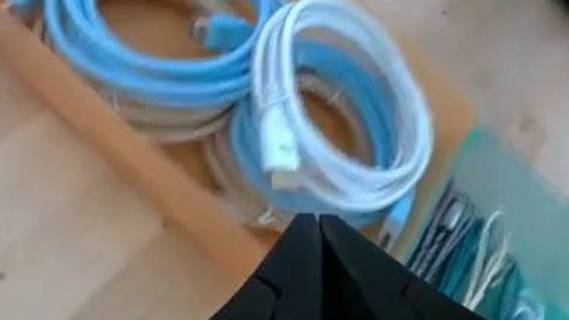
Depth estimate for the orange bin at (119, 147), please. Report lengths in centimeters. Approximately 24 cm.
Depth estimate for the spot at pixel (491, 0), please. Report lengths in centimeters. Approximately 53 cm.
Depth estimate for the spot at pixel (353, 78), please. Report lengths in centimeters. Approximately 32 cm.
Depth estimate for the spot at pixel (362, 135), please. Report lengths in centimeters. Approximately 33 cm.
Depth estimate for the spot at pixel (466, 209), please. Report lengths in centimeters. Approximately 38 cm.
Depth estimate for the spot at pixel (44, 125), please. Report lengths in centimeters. Approximately 26 cm.
